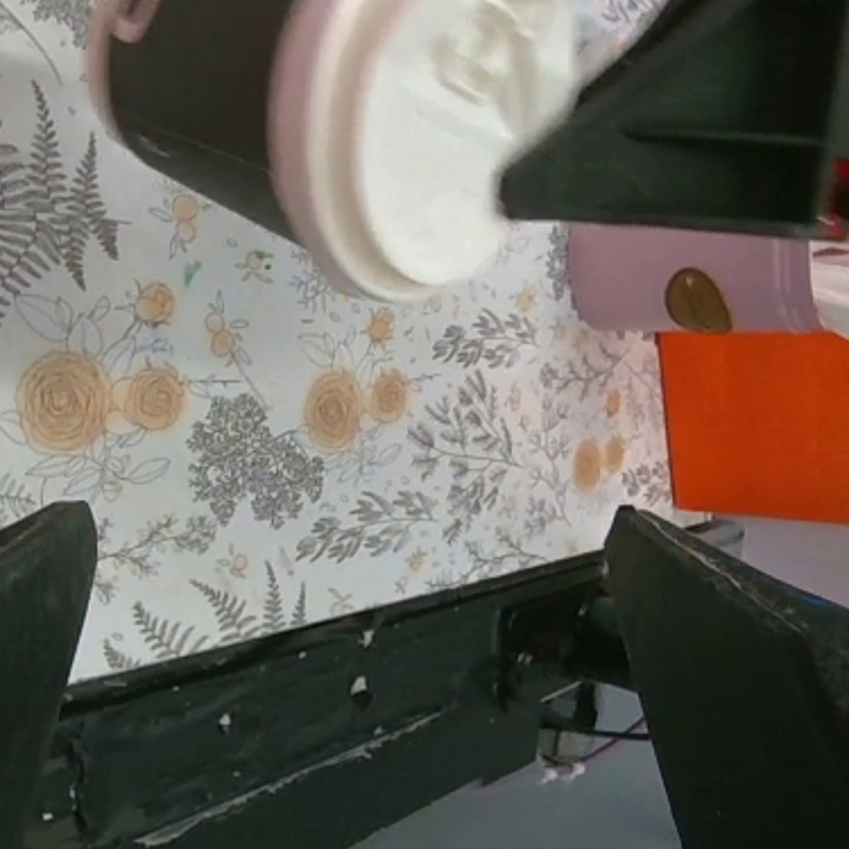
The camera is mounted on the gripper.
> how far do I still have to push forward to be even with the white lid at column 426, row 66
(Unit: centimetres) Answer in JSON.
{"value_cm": 9.6}
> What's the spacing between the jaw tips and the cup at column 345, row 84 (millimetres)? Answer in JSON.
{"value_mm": 90}
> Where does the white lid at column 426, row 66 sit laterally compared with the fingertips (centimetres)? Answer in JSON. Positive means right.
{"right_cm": 1.5}
